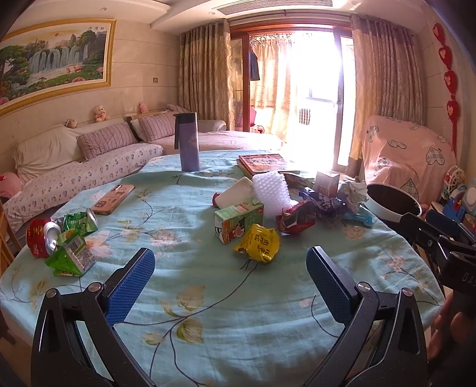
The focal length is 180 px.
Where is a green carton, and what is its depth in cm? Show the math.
Location: (238, 219)
Edges: (214, 229), (263, 213)
Size in pixels = √((263 − 214)² + (229 − 213)²) = 52 px
True size ≈ 8.9 cm
Depth = focal length × true size / size in pixels = 180 × 8.9 / 52 = 30.8 cm
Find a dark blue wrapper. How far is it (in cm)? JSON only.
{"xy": [326, 202], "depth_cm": 31.7}
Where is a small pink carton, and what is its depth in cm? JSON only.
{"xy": [326, 184], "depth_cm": 35.1}
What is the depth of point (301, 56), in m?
2.667
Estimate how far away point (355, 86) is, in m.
1.486
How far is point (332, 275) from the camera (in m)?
0.075
